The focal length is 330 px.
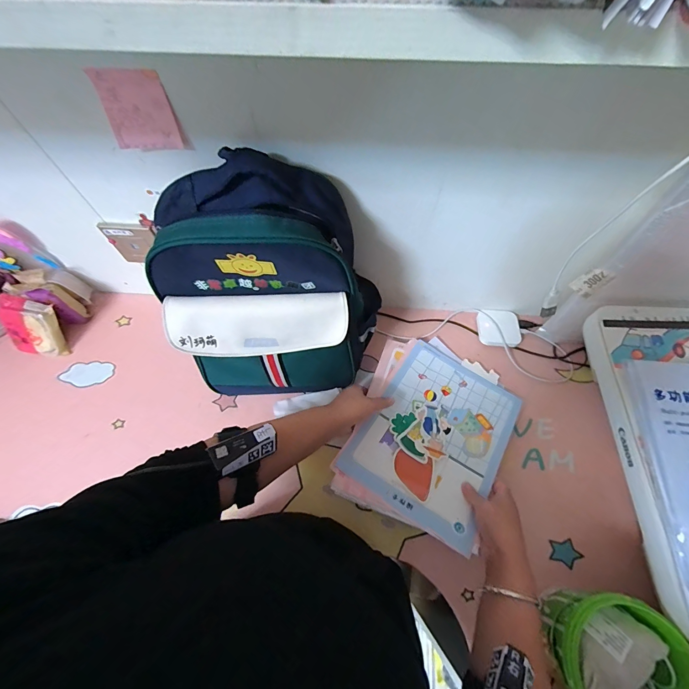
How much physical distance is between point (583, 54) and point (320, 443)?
1.397 feet

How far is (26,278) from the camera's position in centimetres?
63.1

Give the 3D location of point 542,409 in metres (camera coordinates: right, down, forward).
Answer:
(0.356, 0.117, 0.599)

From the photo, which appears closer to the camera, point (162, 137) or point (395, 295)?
point (162, 137)

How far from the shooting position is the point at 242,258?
14.84 inches

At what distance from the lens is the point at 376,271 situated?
0.576m

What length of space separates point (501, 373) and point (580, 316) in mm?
158

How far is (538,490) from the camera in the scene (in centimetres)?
54.0

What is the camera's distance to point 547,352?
640 millimetres

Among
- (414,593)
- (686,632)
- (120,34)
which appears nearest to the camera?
(120,34)

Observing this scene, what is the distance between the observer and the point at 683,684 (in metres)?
0.355

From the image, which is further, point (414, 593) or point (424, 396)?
point (414, 593)

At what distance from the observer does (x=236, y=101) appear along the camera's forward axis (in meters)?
0.364

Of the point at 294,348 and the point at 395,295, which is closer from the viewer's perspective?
the point at 294,348

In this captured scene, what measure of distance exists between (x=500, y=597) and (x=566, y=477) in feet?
0.903

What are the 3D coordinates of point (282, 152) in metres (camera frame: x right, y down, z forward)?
(-0.078, -0.240, 0.416)

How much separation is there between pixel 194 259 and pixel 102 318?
455 millimetres

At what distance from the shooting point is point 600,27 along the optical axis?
0.129 m

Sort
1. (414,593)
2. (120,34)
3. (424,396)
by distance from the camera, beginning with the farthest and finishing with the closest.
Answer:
(414,593) → (424,396) → (120,34)

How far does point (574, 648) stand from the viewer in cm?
36.4

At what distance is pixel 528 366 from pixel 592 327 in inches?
5.29

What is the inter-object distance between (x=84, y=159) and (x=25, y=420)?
47.8cm

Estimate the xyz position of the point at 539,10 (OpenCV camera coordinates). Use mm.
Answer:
(74, -127, 127)
